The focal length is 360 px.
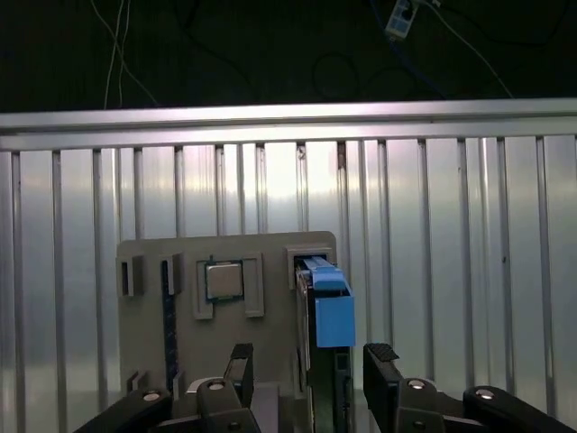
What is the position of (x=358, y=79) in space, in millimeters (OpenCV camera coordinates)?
(241, -471, 1193)

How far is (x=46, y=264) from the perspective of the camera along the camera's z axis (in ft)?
1.137

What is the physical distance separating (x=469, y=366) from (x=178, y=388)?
0.918 ft

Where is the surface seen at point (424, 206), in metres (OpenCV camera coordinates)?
(0.138, -0.014, 0.356)

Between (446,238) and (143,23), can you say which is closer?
(446,238)

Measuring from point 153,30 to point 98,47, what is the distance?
0.195 m

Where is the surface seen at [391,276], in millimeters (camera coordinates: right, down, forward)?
(103, 55, 351)

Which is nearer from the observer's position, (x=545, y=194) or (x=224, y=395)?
(x=224, y=395)

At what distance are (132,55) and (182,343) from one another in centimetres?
116.1

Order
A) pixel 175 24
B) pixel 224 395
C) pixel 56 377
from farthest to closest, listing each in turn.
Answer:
pixel 175 24
pixel 56 377
pixel 224 395

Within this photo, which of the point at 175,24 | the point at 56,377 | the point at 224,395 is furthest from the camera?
the point at 175,24

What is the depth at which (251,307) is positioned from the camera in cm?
33.2

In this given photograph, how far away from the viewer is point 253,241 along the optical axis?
34.0cm

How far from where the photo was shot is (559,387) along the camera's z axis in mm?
352

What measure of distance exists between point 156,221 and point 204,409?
279 mm

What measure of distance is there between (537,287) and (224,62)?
112.0cm

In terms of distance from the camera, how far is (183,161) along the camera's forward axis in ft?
1.155

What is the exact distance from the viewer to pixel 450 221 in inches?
13.96

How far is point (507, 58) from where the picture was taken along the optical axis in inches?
47.70

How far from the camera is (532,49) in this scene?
121.6 cm

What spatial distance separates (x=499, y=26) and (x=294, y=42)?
2.327ft

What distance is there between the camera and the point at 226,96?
1.186 metres

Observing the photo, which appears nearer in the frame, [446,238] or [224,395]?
[224,395]
